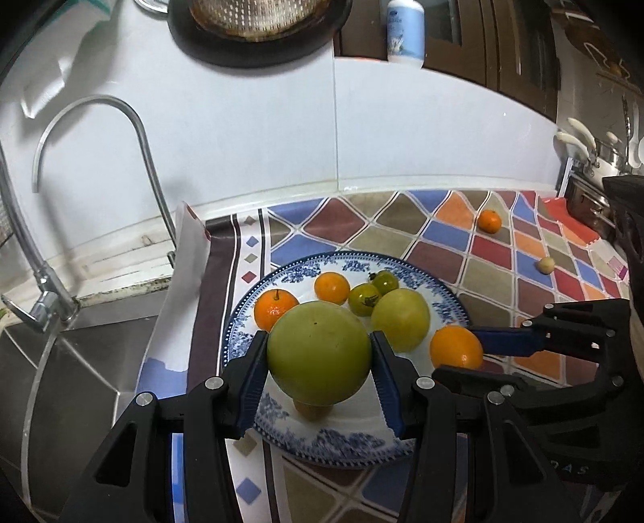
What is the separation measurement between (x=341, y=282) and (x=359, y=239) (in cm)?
12.0

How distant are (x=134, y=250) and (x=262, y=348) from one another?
1.147ft

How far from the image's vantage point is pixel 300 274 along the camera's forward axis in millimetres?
264

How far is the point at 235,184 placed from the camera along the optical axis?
31.7 cm

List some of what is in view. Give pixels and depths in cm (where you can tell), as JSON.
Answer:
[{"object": "large green fruit", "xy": [319, 353], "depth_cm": 8.8}, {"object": "dark pan", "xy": [257, 36]}, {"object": "white tiled wall", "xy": [281, 141], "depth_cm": 29.5}, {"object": "steel sink", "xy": [72, 369]}, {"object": "blue-patterned white plate", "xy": [354, 448], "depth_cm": 12.7}]

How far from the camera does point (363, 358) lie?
0.096 meters

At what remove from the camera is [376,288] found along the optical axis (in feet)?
0.737

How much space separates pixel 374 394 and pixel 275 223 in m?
0.256

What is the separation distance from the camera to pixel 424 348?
7.46 inches

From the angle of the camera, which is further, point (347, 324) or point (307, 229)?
point (307, 229)

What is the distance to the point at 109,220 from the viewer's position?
11.15 inches

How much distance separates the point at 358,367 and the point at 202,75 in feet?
1.137

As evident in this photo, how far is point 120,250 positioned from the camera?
12.06 inches

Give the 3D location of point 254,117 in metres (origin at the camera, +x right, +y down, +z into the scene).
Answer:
(-0.084, -0.201, 0.265)

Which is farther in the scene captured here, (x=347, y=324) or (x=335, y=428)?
(x=335, y=428)

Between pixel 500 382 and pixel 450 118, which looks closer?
pixel 500 382

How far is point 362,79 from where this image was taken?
0.258 meters

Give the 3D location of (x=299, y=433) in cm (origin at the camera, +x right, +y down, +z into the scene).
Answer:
(-1.3, 10.5, 13.7)
